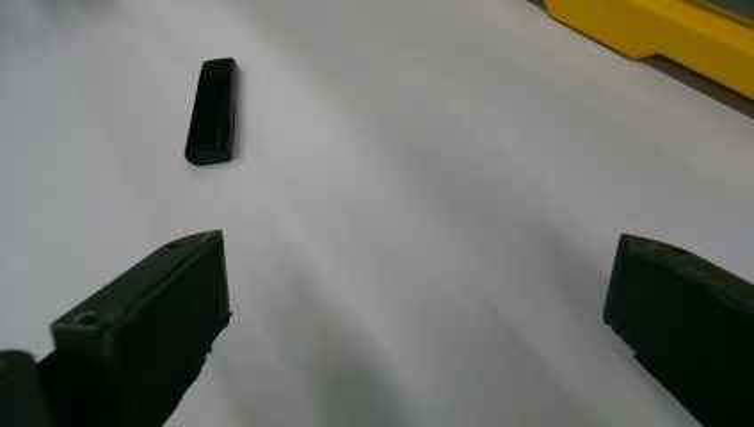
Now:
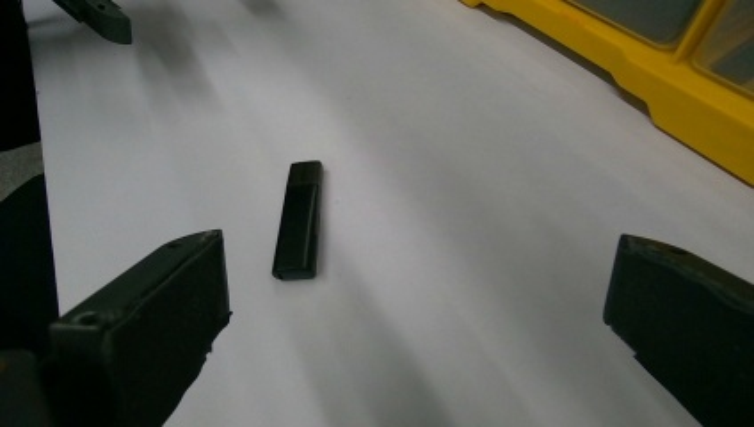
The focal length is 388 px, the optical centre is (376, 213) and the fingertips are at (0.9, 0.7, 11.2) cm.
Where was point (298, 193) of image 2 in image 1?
[211, 84]
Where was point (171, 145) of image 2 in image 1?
[73, 57]
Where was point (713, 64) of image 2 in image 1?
out of view
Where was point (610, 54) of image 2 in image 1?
out of view
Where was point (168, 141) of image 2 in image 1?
[69, 54]
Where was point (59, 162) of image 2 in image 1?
out of view
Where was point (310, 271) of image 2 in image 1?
[225, 150]
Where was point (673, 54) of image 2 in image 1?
out of view
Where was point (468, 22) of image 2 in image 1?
out of view
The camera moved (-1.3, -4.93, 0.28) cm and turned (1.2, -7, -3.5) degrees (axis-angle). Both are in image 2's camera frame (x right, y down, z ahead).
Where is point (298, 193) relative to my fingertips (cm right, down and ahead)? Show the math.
Match in image 1: (211, 84)
Lens distortion: small
Corrected for the turn = (211, 84) rotated by (-1.2, 7, 3.5) degrees = (273, 90)
Disparity in y = 90 − 193 = -103 px
Pixels from centre = 90 − 213 = -123 px
Depth = (focal length × move down − pixels from centre × move ahead) ÷ disparity = (388 × (-4.93) − (-123) × 0.28) ÷ (-103) = (-1912.84 − (-34.44)) ÷ (-103) = -1878.4 ÷ (-103) = 18.2 cm
Right of the camera = (x − centre x) × depth ÷ focal length = (298 − 376) × 18.2 ÷ 388 = -3.7 cm
Down from the camera = (y − centre y) × depth ÷ focal length = (193 − 213) × 18.2 ÷ 388 = -0.9 cm
From the fingertips = (right, down, depth) − fingertips = (-3.7, -0.9, 18.2) − (0.9, 0.7, 11.2) = (-4.6, -1.6, 7.0) cm
If I closed now, would that point be between the fingertips? no
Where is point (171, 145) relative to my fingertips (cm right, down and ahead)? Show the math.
Match in image 1: (73, 57)
Lens distortion: small
Corrected for the turn = (73, 57) rotated by (-1.2, 7, 3.5) degrees = (154, 63)
Disparity in y = 63 − 145 = -82 px
Pixels from centre = 63 − 213 = -150 px
Depth = (focal length × move down − pixels from centre × move ahead) ÷ disparity = (388 × (-4.93) − (-150) × 0.28) ÷ (-82) = (-1912.84 − (-42)) ÷ (-82) = -1870.84 ÷ (-82) = 22.8 cm
Right of the camera = (x − centre x) × depth ÷ focal length = (171 − 376) × 22.8 ÷ 388 = -12.0 cm
Down from the camera = (y − centre y) × depth ÷ focal length = (145 − 213) × 22.8 ÷ 388 = -4.0 cm
From the fingertips = (right, down, depth) − fingertips = (-12.0, -4.0, 22.8) − (0.9, 0.7, 11.2) = (-12.9, -4.7, 11.6) cm
If I closed now, would that point be between the fingertips? no
